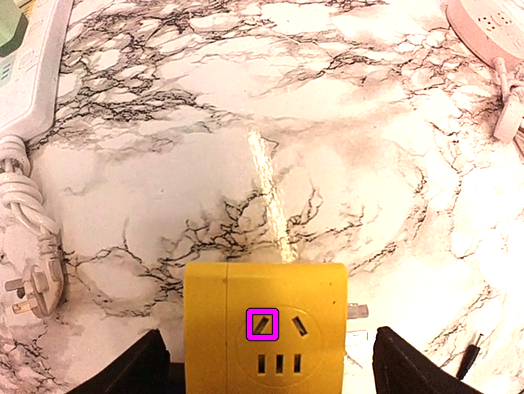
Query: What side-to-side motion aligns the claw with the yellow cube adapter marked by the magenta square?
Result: Left by 2 mm.
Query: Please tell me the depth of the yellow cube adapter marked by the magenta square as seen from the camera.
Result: 89 mm.
